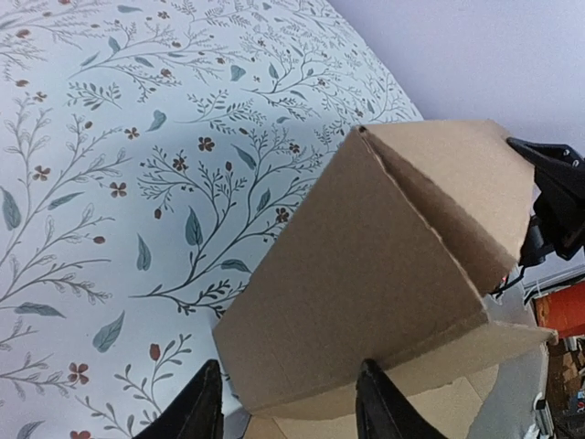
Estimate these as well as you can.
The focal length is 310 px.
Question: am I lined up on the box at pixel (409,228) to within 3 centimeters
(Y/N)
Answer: N

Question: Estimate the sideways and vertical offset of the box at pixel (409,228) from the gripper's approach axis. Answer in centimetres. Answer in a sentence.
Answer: Shift 3.2 centimeters right and 5.0 centimeters up.

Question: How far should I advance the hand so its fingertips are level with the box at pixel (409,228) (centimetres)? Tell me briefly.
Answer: 0.9 centimeters or so.

